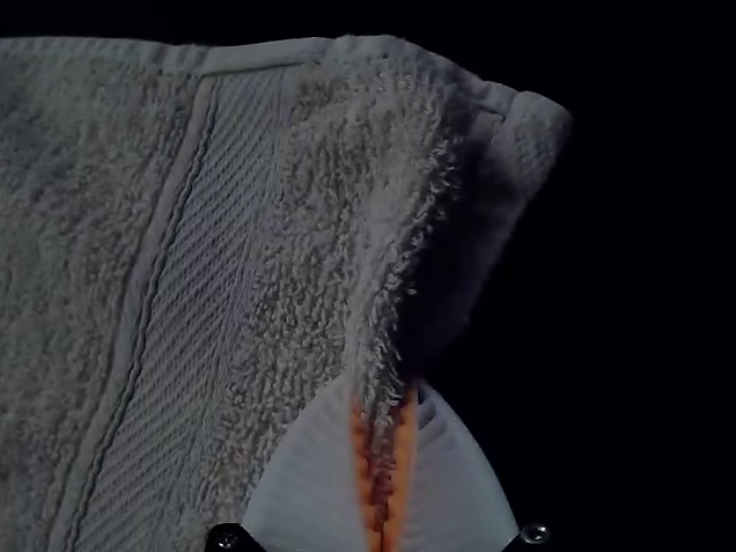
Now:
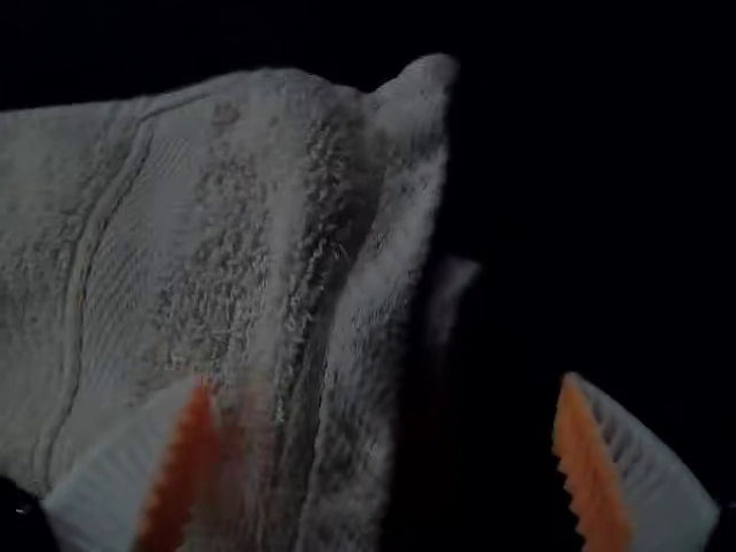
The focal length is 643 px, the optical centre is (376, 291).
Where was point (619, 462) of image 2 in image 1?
on the gripper
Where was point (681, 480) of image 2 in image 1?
on the gripper
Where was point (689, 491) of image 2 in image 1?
on the gripper
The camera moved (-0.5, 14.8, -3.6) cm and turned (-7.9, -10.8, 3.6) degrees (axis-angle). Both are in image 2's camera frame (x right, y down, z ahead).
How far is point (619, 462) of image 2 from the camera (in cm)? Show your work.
In image 1: it moves with the camera, so can't triangulate
Estimated depth: about 9.4 cm
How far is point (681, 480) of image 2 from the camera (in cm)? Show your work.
In image 1: it moves with the camera, so can't triangulate
Estimated depth: about 8.8 cm
